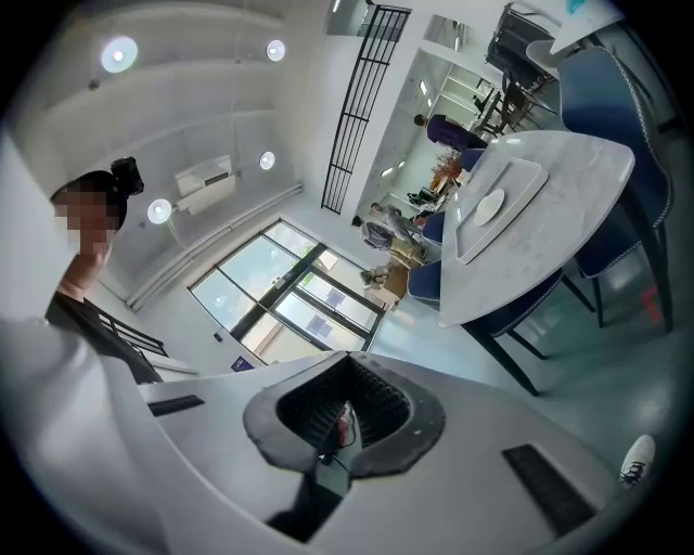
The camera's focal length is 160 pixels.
What's the distance from my viewpoint to pixel (334, 182) (m)? Roughly is fine. Return JSON. Answer: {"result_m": 4.7}
Which of pixel (258, 362) or the plate located at (492, 205) is the shorter distance from the camera? Return JSON. Answer: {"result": "plate located at (492, 205)"}
how much behind pixel (219, 355) is pixel (388, 296)
Give it in m. Roughly is fine. Return JSON. Answer: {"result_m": 1.4}
